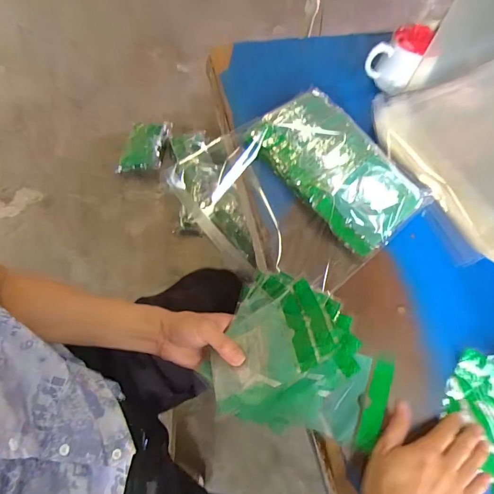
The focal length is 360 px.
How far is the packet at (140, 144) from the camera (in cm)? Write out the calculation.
Edge pixels: (116, 172), (171, 124)
True size ≈ 30.4 cm
Apparent size = sqrt((171 - 116)^2 + (172 - 124)^2) = 73 px
Depth = focal length * true size / apparent size = 360 * 30.4 / 73 = 149.9 cm
